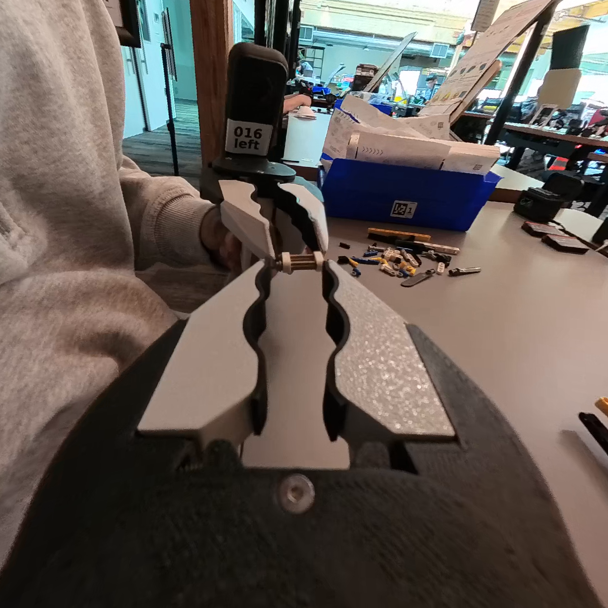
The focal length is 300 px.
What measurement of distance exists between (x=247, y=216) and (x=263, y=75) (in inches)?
4.97

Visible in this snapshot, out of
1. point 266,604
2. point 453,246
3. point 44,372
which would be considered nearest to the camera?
point 266,604

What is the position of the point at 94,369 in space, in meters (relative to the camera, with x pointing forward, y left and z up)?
(0.168, 0.118, -0.036)

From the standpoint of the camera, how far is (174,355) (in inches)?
3.20

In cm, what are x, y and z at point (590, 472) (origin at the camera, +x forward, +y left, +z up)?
(21.4, -19.4, -11.2)

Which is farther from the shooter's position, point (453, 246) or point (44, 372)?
point (453, 246)

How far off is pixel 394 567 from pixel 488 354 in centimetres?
30.0

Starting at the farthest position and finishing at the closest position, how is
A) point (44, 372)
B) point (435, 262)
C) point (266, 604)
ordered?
point (435, 262) → point (44, 372) → point (266, 604)

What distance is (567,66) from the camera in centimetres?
201.3

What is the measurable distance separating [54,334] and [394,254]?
39.1 cm

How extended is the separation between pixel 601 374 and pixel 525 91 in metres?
6.381

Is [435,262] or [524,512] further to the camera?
[435,262]

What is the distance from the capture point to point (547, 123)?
2.422 metres

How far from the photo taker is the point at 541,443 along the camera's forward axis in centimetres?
22.7

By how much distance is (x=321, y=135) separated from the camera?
1.127m

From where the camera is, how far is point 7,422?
123mm

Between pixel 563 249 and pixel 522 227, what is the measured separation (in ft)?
0.324

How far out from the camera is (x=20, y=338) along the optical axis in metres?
0.143

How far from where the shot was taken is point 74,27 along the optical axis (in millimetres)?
186

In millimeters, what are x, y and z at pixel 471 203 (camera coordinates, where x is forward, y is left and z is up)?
(509, -288, 177)

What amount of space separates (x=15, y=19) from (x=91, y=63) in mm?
75

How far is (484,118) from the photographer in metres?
3.576
